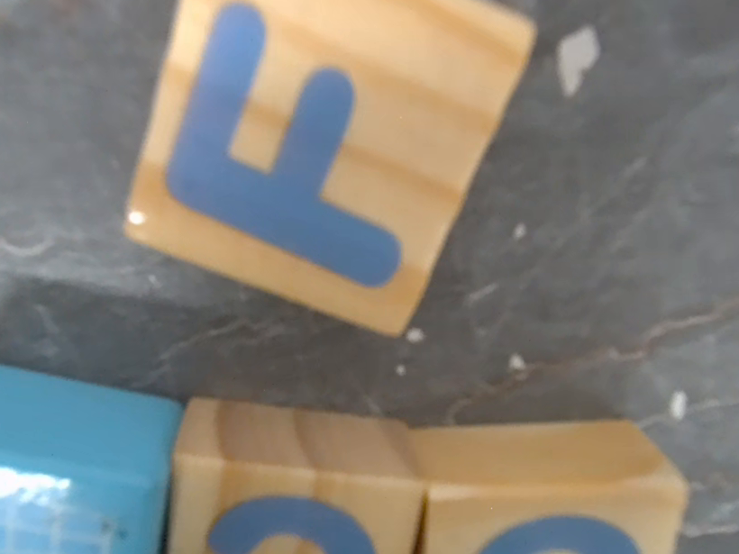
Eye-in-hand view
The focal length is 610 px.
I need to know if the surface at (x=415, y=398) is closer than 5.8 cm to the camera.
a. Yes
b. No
b

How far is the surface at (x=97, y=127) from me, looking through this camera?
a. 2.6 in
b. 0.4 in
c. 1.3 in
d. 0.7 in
a

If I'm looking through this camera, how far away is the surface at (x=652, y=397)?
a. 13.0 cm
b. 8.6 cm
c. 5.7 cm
b

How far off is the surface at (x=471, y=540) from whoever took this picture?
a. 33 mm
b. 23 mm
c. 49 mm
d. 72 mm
d

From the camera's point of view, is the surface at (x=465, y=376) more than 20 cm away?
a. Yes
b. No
b

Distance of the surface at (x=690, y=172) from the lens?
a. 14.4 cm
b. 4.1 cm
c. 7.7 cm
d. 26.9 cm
c

